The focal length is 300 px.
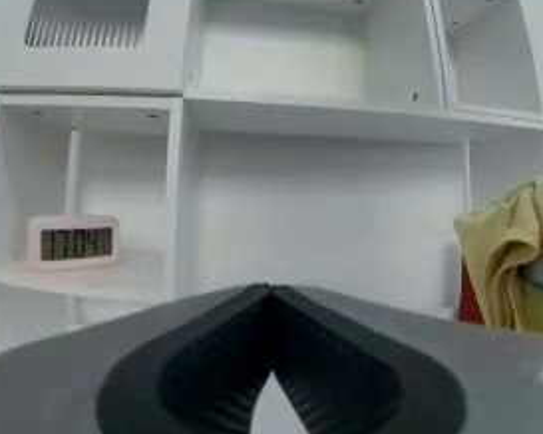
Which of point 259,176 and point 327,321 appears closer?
point 327,321

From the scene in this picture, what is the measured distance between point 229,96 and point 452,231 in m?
0.662

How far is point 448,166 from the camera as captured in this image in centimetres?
69.7

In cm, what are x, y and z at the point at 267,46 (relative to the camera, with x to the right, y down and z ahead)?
(-0.8, -36.9, 58.1)

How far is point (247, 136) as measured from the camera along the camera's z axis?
60.7cm

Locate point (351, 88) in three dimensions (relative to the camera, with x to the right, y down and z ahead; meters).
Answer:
(0.185, -0.286, 0.624)

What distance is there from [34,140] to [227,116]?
0.325 meters

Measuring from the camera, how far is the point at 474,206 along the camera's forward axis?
0.692 meters

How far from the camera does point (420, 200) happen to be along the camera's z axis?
692 mm

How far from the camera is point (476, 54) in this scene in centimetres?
58.0

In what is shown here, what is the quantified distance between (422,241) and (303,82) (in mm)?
477

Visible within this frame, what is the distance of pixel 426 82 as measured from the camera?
0.429 metres

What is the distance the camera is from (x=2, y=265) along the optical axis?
1.156 feet

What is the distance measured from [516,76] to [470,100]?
142 millimetres

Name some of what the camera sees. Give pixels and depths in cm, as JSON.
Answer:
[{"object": "shelf", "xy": [303, 52], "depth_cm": 59.5}]

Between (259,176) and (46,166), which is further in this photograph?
(259,176)

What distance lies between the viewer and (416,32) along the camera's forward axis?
1.403 ft

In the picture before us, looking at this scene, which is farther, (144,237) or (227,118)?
(144,237)
